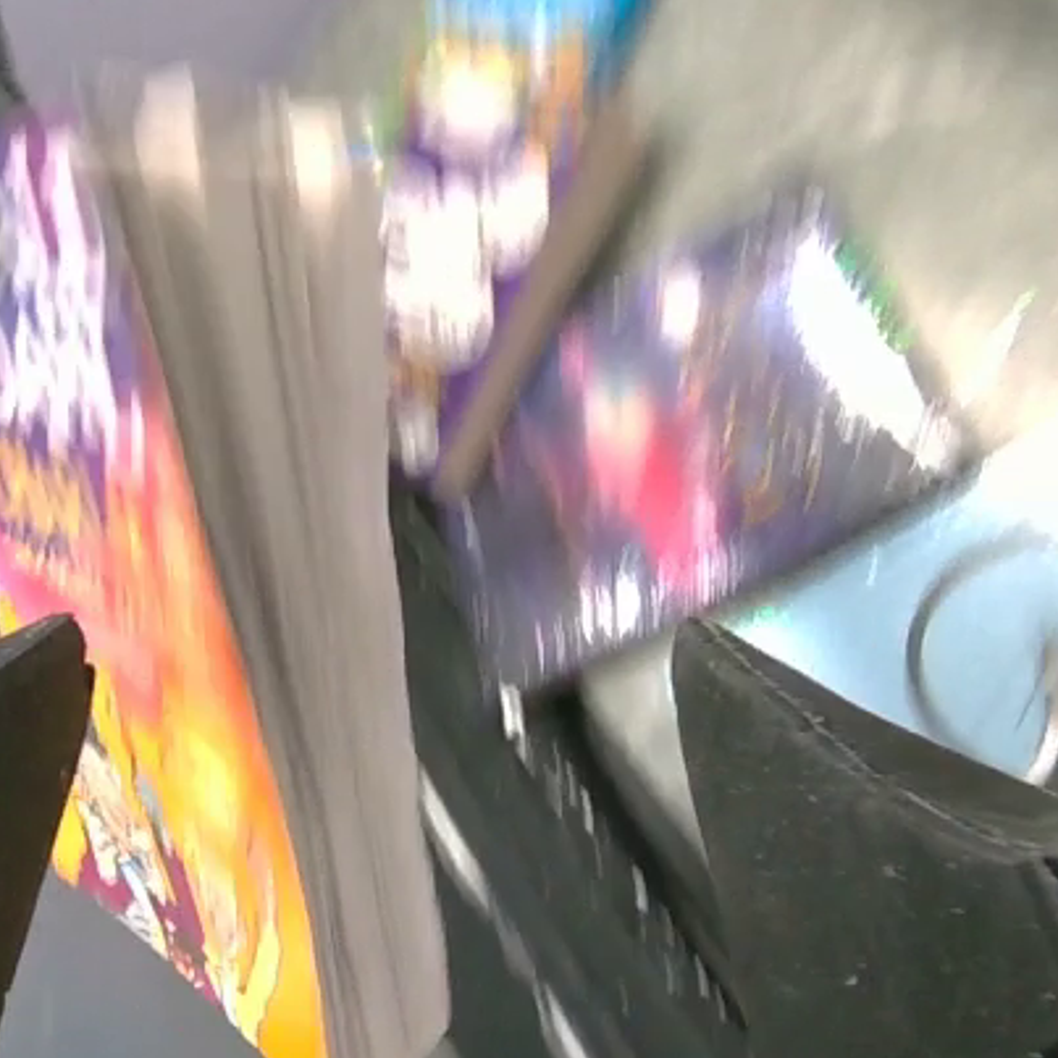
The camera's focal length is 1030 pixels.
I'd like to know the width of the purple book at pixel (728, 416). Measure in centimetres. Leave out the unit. 21.6
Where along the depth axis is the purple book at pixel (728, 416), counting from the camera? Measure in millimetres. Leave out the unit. 421
